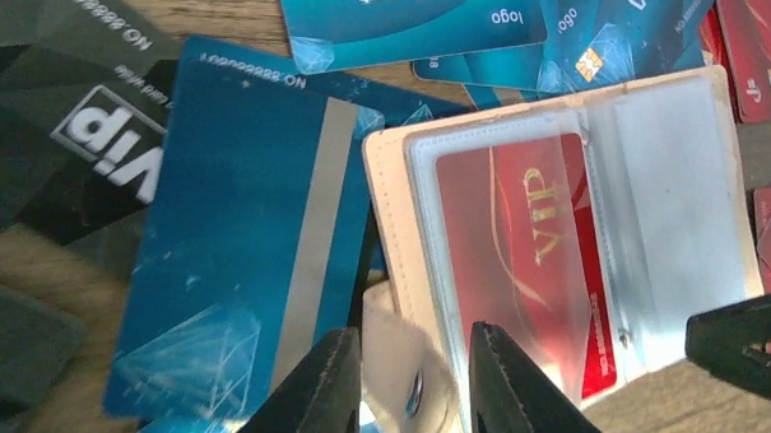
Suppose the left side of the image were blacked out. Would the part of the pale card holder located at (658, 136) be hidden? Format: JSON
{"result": "no"}
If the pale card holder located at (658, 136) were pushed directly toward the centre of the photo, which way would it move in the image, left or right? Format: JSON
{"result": "left"}
